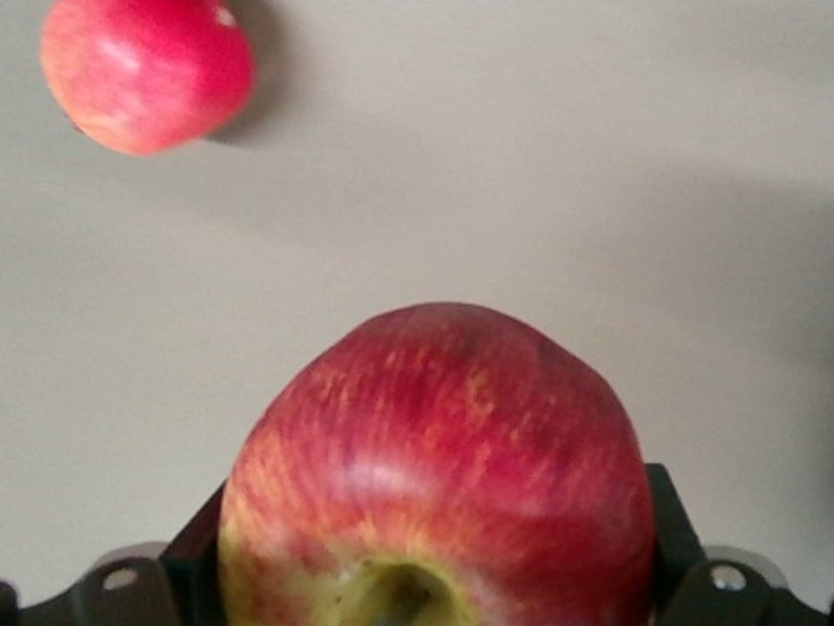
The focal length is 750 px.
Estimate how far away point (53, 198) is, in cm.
39.5
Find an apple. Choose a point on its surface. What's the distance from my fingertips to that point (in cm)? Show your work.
Where the fingertips would meet: pixel (449, 515), depth ≈ 16.4 cm
Apple: pixel (437, 522), depth ≈ 10.3 cm
Forward = object depth - fingertip depth = 10.3 - 16.4 = -6.1 cm
Right of the fingertips ≈ 0.2 cm
Down from the fingertips ≈ -2.2 cm
Straight-line distance = √(forward² + right² + down²) = √((-6.1)² + 0.2² + (-2.2)²) = 6.5 cm
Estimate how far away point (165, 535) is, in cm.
47.1
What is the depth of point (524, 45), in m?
0.32
